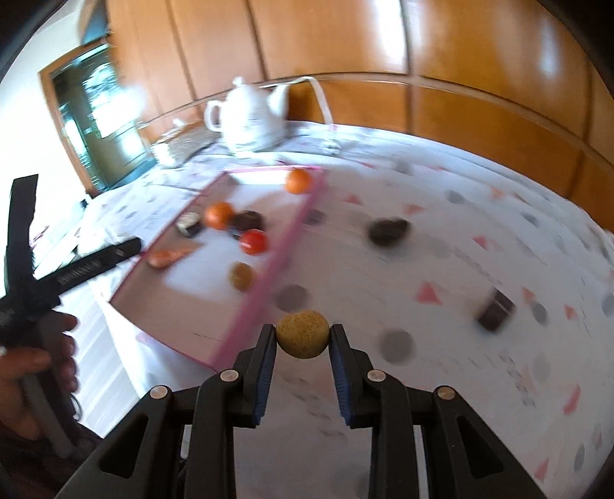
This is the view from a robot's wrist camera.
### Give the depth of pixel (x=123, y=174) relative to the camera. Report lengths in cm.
306.3

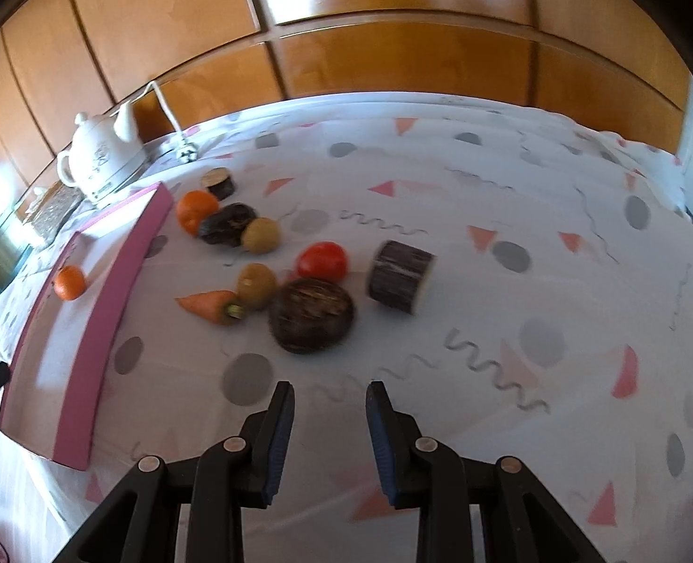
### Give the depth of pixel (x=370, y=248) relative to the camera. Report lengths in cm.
19.6

